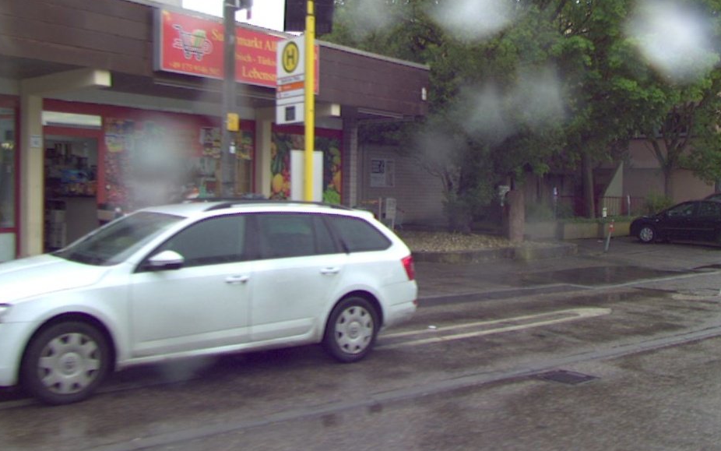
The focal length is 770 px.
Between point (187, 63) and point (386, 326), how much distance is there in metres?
6.14

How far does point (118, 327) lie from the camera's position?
590 centimetres

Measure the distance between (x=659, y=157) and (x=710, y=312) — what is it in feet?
91.6

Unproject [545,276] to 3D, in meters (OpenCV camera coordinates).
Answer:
(3.46, 0.90, 14.47)

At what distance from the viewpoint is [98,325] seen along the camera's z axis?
604cm

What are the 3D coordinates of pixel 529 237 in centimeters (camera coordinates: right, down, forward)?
(446, 30, 2038)

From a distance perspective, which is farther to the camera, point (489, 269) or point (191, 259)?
point (489, 269)

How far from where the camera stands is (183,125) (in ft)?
48.7

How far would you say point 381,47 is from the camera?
18144 mm

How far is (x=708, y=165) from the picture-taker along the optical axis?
3576 cm

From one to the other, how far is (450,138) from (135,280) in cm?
1280

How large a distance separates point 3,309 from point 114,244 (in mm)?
925

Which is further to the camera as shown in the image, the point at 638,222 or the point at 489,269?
the point at 638,222

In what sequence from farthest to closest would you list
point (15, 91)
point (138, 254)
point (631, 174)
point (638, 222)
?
point (631, 174)
point (638, 222)
point (15, 91)
point (138, 254)

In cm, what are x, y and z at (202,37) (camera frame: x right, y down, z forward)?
(-248, -284, 1204)

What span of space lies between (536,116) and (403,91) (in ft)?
10.2

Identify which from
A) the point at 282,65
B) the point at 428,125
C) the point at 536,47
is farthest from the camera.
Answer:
the point at 536,47

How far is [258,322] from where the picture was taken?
667 centimetres

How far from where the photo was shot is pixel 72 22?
1058 cm

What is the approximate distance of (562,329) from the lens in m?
9.40

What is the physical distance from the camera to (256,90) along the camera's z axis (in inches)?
530

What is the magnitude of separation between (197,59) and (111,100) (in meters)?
2.51

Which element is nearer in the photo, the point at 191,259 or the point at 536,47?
the point at 191,259
